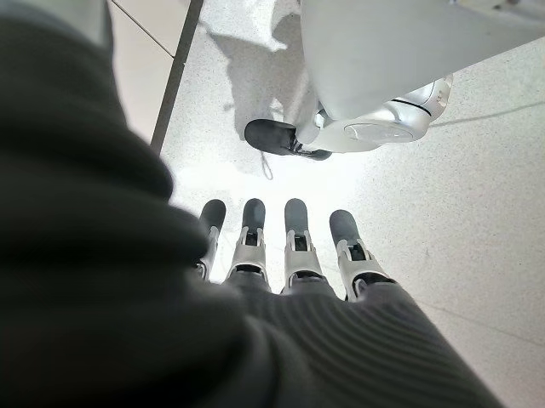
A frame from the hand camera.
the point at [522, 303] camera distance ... 54.7 centimetres.
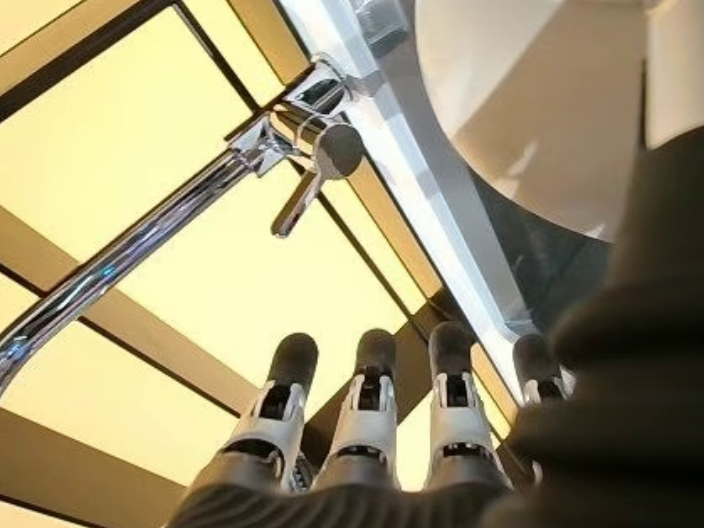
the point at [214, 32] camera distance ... 41.5 centimetres.
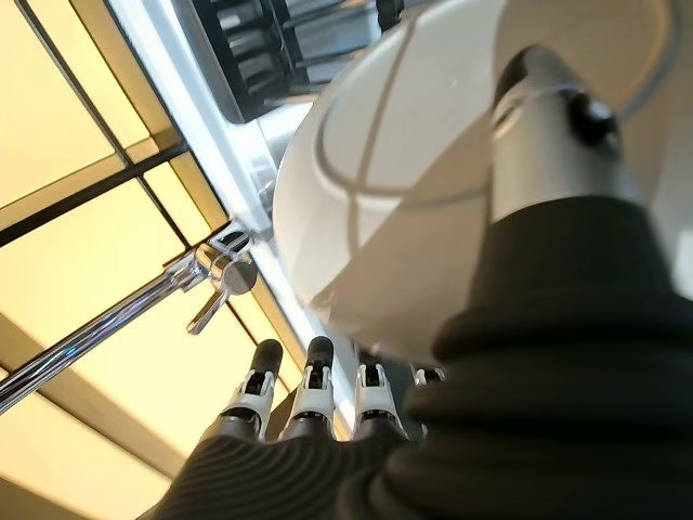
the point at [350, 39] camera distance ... 26.9 centimetres.
